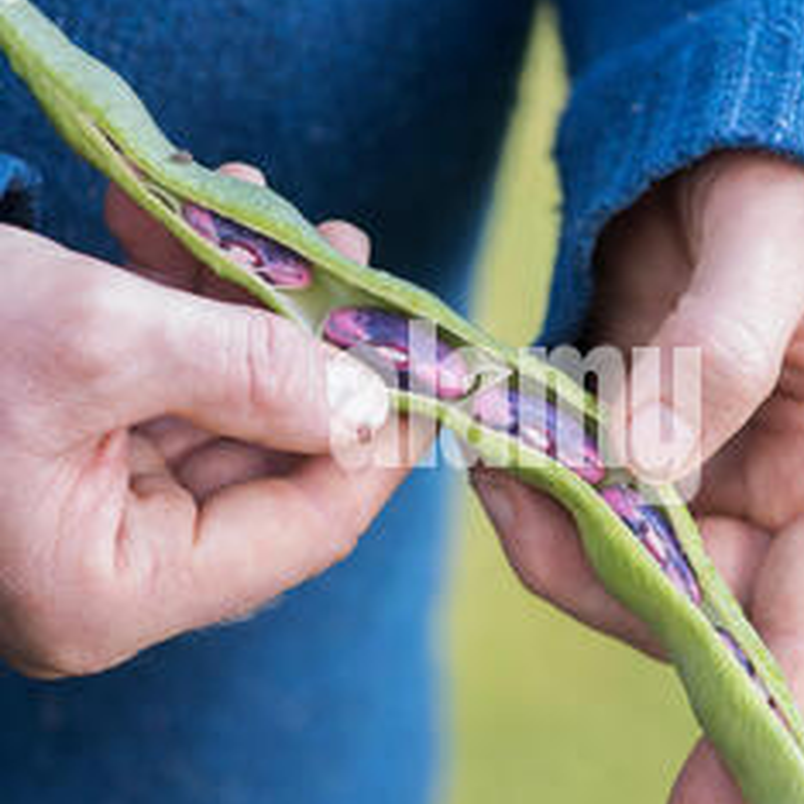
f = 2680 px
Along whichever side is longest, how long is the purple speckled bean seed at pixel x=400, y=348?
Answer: 2.7 cm
